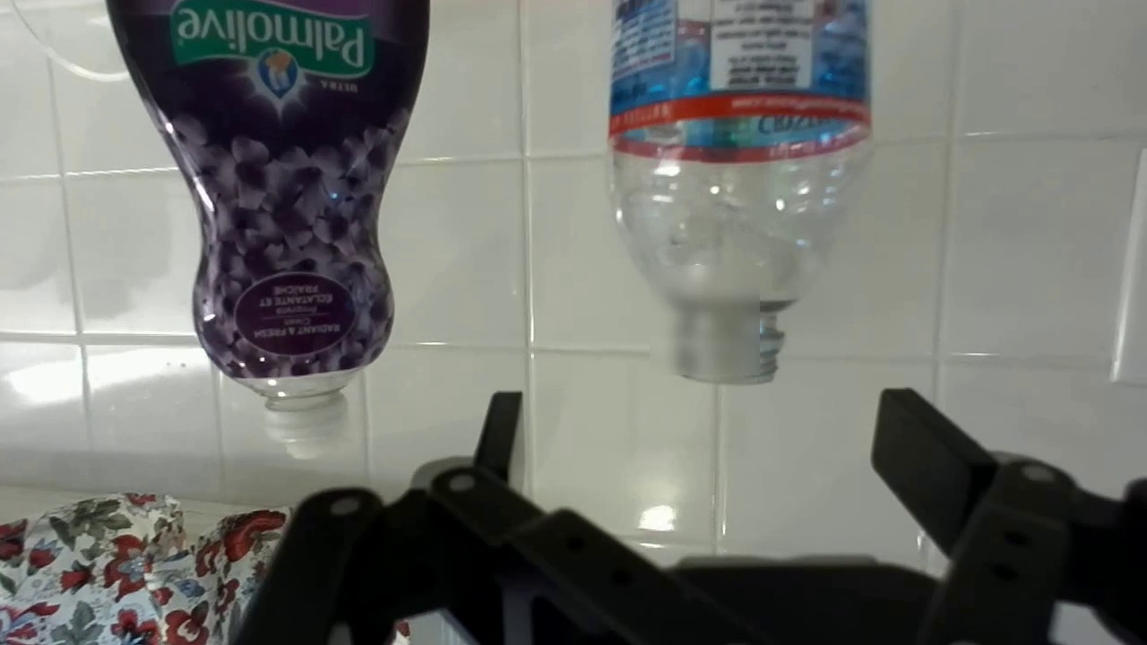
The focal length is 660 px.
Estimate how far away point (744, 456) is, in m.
0.363
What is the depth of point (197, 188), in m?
0.211
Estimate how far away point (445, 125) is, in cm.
37.8
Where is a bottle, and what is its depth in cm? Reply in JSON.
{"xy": [738, 101], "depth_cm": 13.1}
